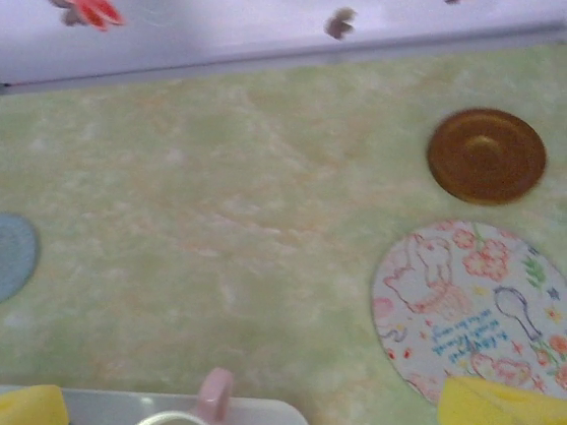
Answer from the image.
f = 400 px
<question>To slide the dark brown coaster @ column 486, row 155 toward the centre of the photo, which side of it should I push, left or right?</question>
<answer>right</answer>
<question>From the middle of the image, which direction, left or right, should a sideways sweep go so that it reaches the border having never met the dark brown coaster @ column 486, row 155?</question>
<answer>left</answer>
